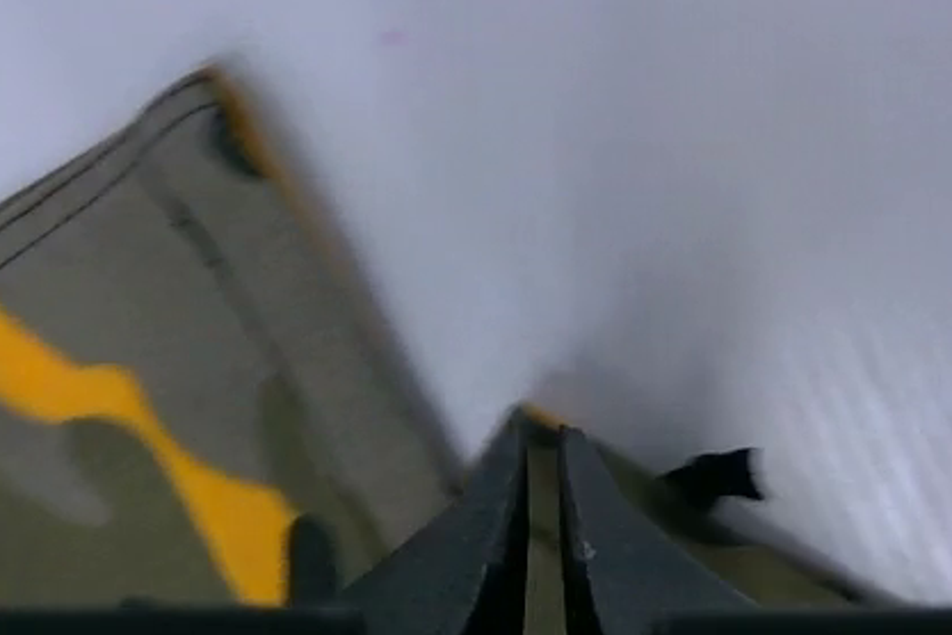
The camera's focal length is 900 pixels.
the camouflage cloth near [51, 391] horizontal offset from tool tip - 4 inches left
